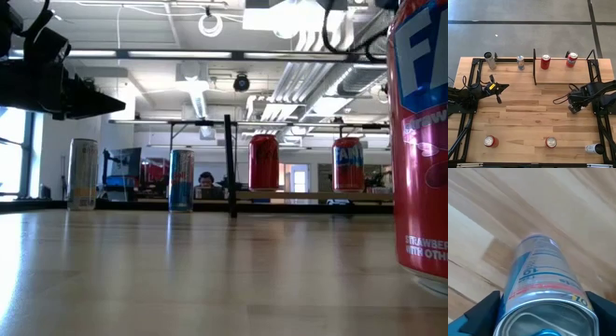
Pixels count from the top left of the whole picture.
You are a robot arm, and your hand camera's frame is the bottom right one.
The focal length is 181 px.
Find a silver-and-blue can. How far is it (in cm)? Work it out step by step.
Position in the image: (539, 273)
Endpoints: (500, 301), (589, 301)
Size in the image = 589 - 500 = 89 px
Real size ~ 4.1 cm
Depth = focal length * real size / size in the image = 181 * 4.1 / 89 = 8.3 cm
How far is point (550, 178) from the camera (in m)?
0.180
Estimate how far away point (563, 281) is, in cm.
8.4
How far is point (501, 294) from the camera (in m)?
0.227
